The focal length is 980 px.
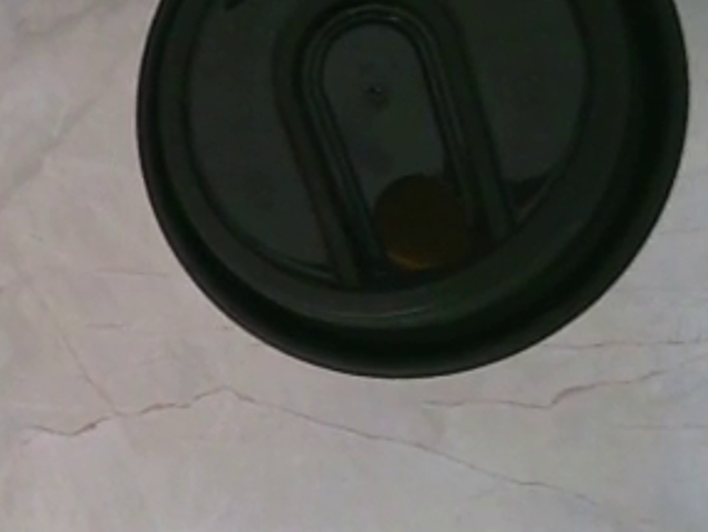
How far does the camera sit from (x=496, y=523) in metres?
0.269

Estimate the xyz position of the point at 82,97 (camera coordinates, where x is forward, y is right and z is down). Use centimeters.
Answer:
(29.0, -8.3, -5.2)

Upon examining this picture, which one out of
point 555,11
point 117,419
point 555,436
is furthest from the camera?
point 117,419

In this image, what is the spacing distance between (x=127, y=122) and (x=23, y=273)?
5.8cm

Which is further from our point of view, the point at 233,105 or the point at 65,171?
the point at 65,171

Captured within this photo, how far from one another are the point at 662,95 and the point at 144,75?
3.28 inches

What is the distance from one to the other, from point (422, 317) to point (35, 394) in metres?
0.185

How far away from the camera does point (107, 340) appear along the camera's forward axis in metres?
0.289

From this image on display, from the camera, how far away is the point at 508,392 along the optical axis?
0.877ft

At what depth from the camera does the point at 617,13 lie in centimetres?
14.6

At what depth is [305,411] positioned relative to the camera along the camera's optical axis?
0.912 feet

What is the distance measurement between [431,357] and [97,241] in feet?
0.526

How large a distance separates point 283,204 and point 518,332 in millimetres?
41

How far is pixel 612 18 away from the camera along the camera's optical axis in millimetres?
145

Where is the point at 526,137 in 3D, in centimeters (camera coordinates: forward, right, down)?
(14.6, 2.4, -1.9)

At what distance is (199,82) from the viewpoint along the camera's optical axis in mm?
156

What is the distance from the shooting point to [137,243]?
0.941 ft

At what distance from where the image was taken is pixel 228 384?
0.925ft

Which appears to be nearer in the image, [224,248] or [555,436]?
[224,248]

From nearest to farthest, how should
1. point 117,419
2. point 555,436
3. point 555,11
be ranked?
1. point 555,11
2. point 555,436
3. point 117,419

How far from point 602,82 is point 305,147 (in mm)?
44

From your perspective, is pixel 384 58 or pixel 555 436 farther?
pixel 555 436

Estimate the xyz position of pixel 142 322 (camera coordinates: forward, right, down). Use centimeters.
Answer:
(28.7, -6.4, 1.7)
